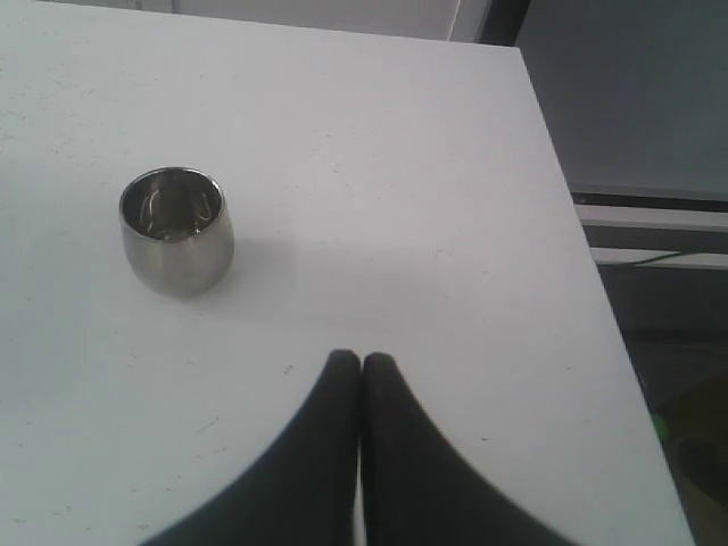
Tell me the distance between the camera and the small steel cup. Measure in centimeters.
Approximately 41.4 cm.
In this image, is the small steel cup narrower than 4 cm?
nope
